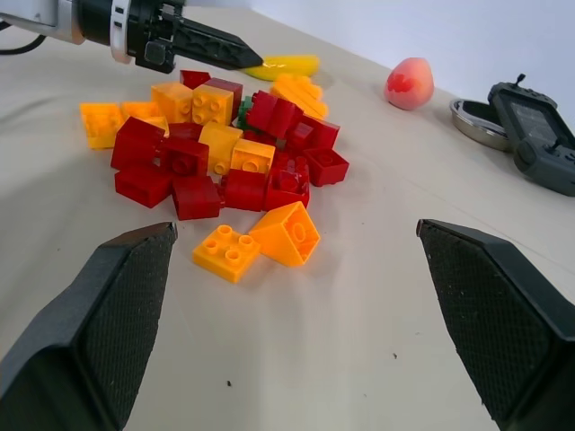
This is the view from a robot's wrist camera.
measured depth of the spot at column 243, row 106: 33 cm
measured depth of the spot at column 122, row 289: 7 cm
measured depth of the spot at column 171, row 224: 10 cm
measured depth of the spot at column 351, row 90: 55 cm
